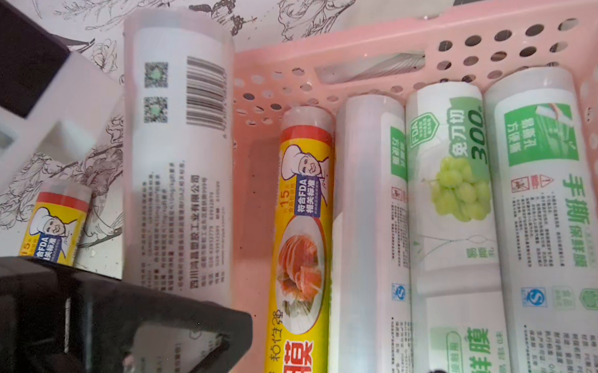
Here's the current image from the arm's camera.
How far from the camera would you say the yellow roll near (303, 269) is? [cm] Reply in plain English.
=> Seen from the camera, the yellow roll near (303, 269) lies at a depth of 21.0 cm.
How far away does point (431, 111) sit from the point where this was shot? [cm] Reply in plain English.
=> Point (431, 111) is at a depth of 20.3 cm.
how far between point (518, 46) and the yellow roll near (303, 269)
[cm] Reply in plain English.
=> A straight line from point (518, 46) to the yellow roll near (303, 269) would be 17.2 cm long.
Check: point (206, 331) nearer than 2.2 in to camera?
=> no
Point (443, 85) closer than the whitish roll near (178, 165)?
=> no
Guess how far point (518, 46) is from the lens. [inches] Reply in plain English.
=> Point (518, 46) is at a depth of 7.3 in.
